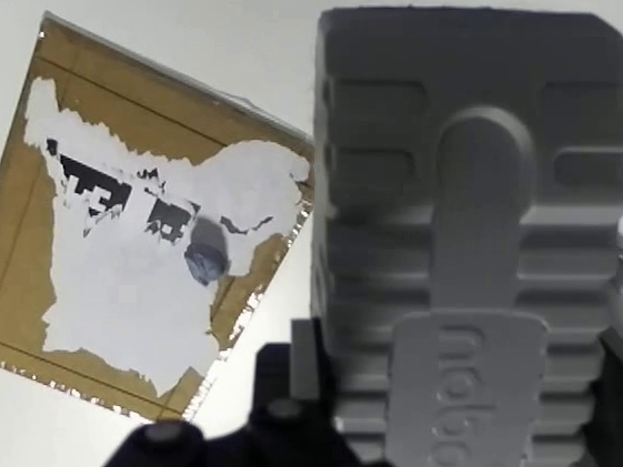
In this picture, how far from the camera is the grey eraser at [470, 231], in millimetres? 140
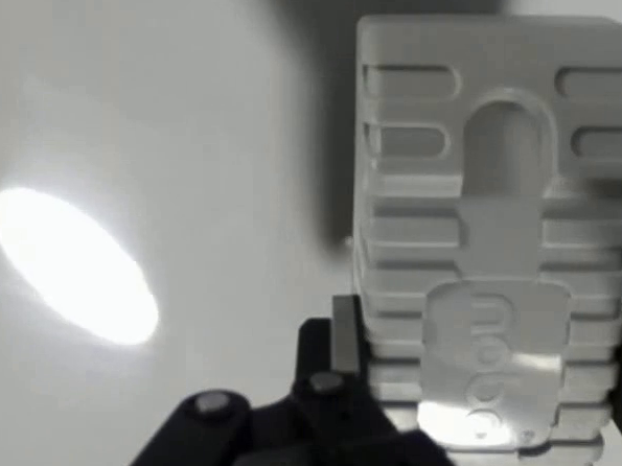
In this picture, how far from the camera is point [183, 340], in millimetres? 246
